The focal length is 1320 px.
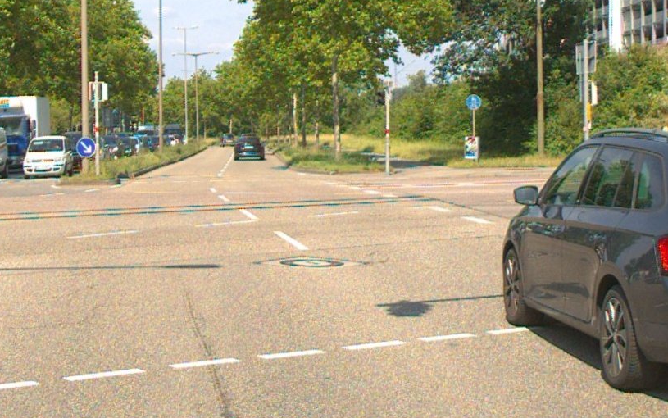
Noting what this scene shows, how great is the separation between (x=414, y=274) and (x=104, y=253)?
4.16 metres

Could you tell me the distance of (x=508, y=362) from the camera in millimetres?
8654

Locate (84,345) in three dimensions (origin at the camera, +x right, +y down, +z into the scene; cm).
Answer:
(-172, 90, 912)

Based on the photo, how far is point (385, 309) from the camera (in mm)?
11042

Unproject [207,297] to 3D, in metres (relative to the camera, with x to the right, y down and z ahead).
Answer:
(-1.12, 0.75, 11.69)

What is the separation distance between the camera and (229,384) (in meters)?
7.75

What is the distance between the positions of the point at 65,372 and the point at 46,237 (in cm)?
1027

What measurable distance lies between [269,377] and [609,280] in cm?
214

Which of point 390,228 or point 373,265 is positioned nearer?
point 373,265

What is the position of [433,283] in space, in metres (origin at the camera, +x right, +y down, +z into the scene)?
(0.96, 0.68, 12.85)

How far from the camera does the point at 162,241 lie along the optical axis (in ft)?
57.3

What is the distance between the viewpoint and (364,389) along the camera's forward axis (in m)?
7.72

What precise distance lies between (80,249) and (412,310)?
6.57 meters

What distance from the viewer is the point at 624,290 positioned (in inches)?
312

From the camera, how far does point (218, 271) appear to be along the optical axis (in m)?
13.7

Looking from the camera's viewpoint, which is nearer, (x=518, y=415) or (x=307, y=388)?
(x=518, y=415)

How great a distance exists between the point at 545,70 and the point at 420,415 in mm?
59471

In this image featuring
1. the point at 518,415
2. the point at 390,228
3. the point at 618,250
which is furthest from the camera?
the point at 390,228

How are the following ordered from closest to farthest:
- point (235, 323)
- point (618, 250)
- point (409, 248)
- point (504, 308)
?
point (618, 250) → point (235, 323) → point (504, 308) → point (409, 248)

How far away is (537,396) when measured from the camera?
766cm

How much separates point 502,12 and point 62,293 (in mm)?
51864

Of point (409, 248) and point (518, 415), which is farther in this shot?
point (409, 248)

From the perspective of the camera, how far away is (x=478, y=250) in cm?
1632
